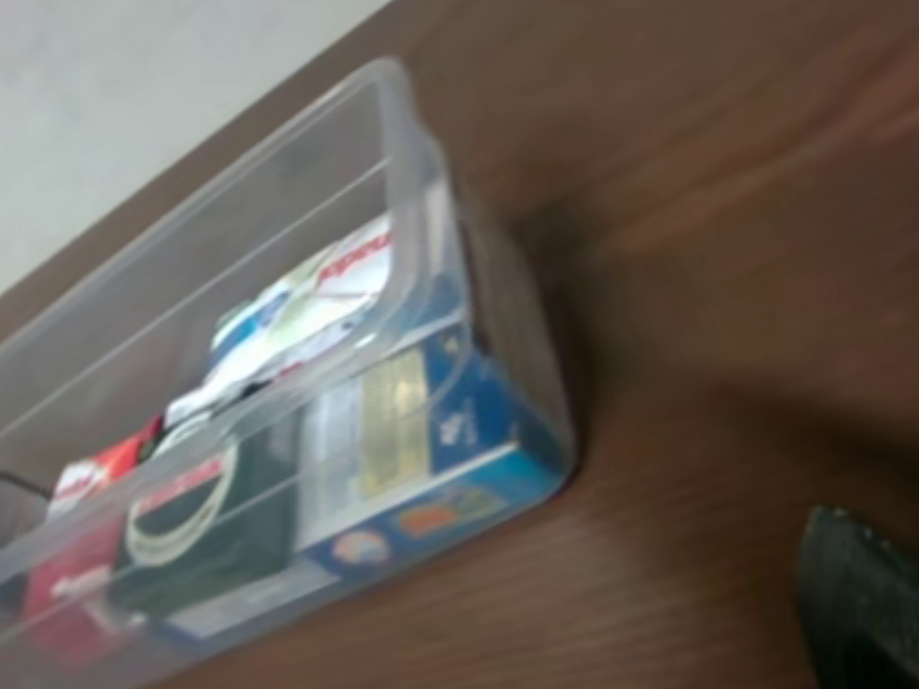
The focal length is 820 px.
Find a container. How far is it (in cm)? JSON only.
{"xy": [396, 444], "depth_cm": 25.9}
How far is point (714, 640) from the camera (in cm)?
19.2
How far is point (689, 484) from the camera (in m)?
0.219
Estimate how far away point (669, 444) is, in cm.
23.0
